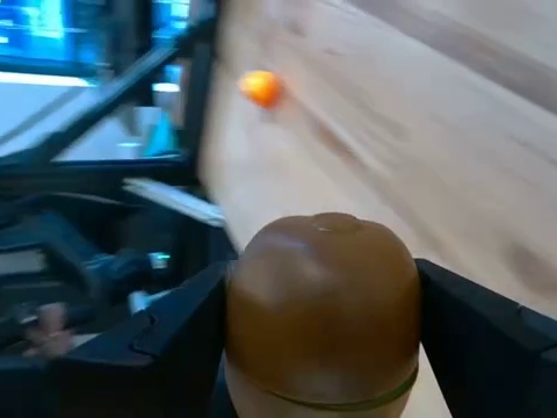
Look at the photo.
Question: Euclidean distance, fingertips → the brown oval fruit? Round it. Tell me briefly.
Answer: The gap from the gripper tips to the brown oval fruit is around 0.03 metres.

